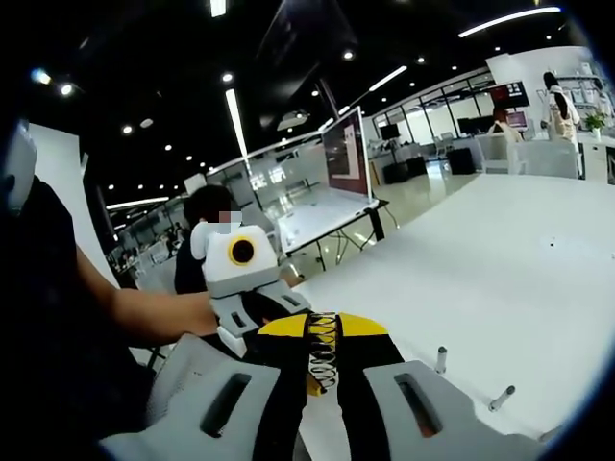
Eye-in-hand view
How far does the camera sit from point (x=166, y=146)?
Approximately 3.262 m
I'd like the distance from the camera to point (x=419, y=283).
Approximately 0.372 m
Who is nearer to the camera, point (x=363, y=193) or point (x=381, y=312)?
Point (x=381, y=312)
